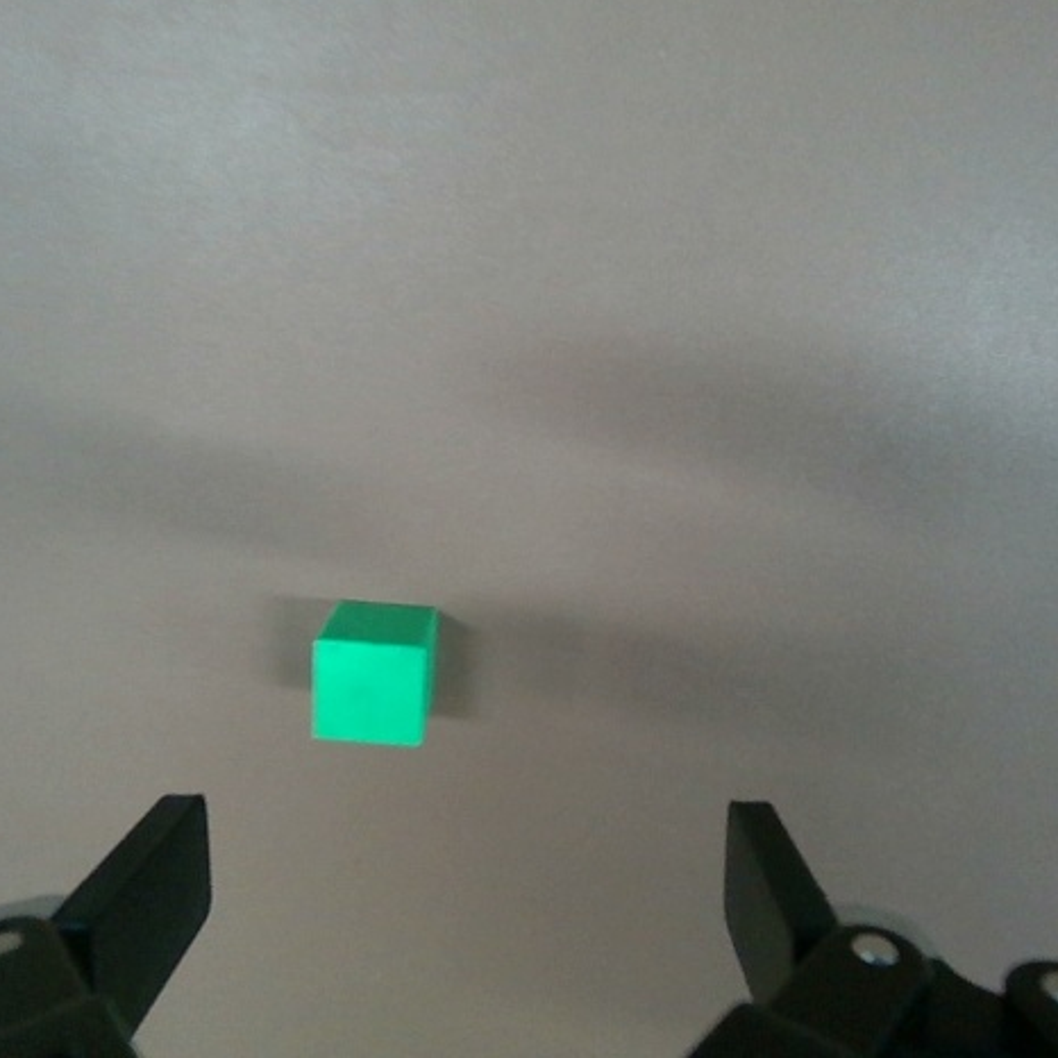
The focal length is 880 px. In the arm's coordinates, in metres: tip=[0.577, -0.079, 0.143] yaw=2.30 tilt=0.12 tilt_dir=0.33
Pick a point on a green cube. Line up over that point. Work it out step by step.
Green cube: pixel (373, 679)
Spot straight below the gripper: (511, 636)
Gap right in the image ~ -0.041 m
Gap up in the image ~ -0.007 m
Image right, in the arm's axes = (cos(yaw), sin(yaw)) = (cos(2.30), sin(2.30)) = (-0.666, 0.746)
Image up, in the arm's axes = (-sin(yaw), cos(yaw)) = (-0.746, -0.666)
Move = gap right * image right + gap up * image up = -0.041 * (-0.666, 0.746) + (-0.007) * (-0.746, -0.666) = (0.033, -0.026) m
Target = tip + move = (0.577, -0.079) + (0.033, -0.026) = (0.610, -0.105) m
Length of the move = sqrt(0.033**2 + (-0.026)**2) = 0.042 m
Lined up before moving (within 0.02 m)? 0.042 >= 0.02, so no
